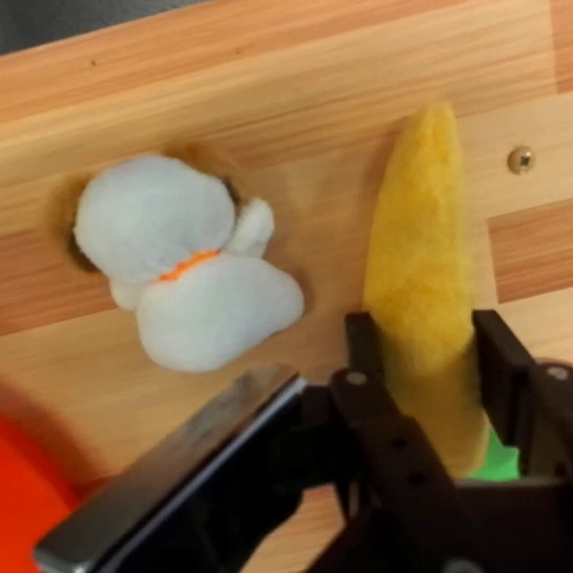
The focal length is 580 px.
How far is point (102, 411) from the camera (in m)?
0.208
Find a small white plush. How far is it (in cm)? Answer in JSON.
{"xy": [211, 305], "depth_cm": 15.3}
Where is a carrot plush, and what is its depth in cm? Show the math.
Location: (421, 222)
Endpoints: (368, 312), (473, 292)
Size in the image = sqrt((473 - 368)^2 + (312 - 292)^2) = 107 px
Physical size ≈ 3.0 cm
Depth = focal length * physical size / size in the image = 580 * 3.0 / 107 = 16.3 cm
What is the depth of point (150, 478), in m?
0.095
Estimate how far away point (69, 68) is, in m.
0.167
